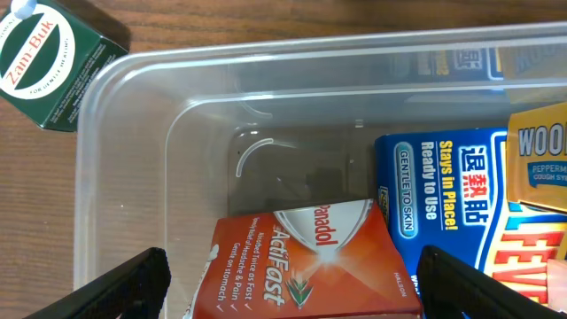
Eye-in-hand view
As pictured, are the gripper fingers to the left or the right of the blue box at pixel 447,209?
left
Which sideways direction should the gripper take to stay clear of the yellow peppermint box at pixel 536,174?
left
